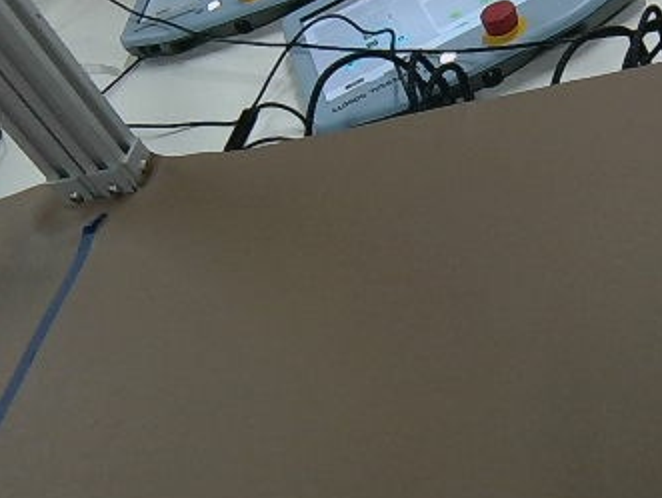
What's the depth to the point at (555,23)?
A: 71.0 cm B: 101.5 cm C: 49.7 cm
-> A
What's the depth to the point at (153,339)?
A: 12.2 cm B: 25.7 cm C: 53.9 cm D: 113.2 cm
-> C
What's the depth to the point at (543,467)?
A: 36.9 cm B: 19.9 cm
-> A
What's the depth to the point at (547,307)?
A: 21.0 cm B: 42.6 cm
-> B
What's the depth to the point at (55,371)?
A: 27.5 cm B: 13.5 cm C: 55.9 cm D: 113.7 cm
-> C
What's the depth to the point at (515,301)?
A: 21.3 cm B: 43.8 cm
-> B
